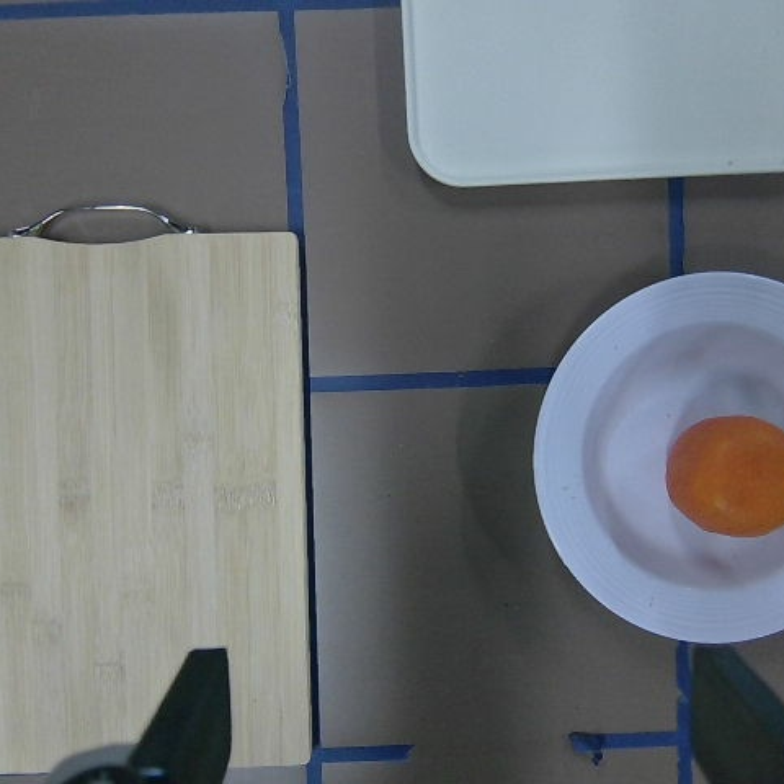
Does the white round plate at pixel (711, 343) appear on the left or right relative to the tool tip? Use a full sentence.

With the gripper as reference, the white round plate at pixel (711, 343) sits to the right.

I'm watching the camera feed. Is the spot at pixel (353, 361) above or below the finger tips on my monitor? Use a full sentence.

The spot at pixel (353, 361) appears above the finger tips in the image.

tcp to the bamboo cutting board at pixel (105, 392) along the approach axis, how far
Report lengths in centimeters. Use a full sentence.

The remaining forward travel before the fingers are even with the bamboo cutting board at pixel (105, 392) is 31.3 cm.

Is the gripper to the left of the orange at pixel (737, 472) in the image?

yes

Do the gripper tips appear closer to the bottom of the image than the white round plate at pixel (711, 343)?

Yes.

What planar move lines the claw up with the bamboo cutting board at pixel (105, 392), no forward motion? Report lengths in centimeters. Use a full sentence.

To face the bamboo cutting board at pixel (105, 392) head-on, the hand should translate 19.4 cm to the left and 2.3 cm up.

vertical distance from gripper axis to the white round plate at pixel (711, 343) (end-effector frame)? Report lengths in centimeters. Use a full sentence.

The gripper-frame vertical offset from the gripper line to the white round plate at pixel (711, 343) comes out to 5.4 cm up.

